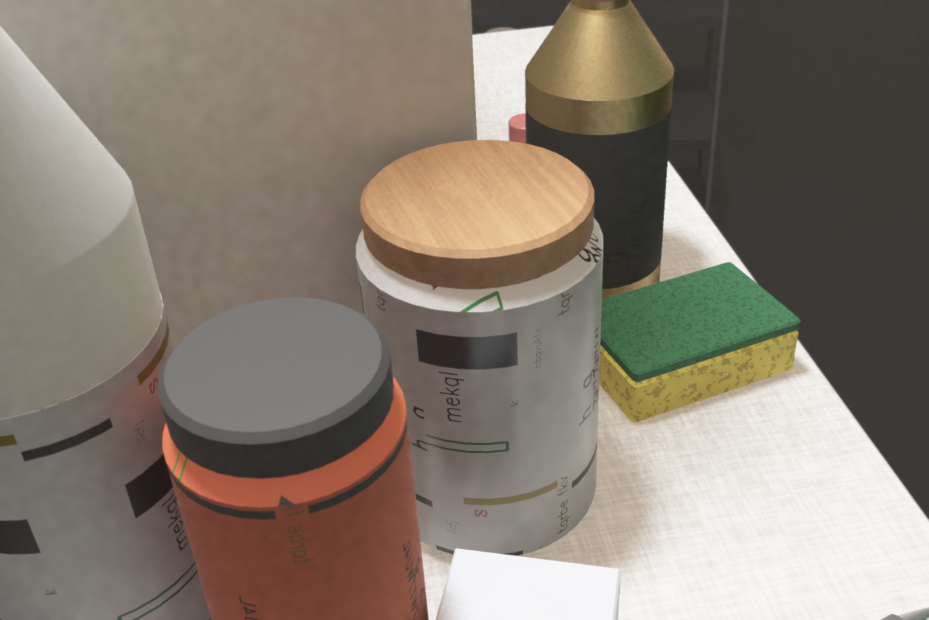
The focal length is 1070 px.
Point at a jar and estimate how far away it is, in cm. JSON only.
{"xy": [294, 465], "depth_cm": 25.2}
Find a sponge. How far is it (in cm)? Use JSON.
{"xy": [692, 340], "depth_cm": 46.9}
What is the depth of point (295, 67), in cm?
36.1
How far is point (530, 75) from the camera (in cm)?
49.4
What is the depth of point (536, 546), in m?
0.405
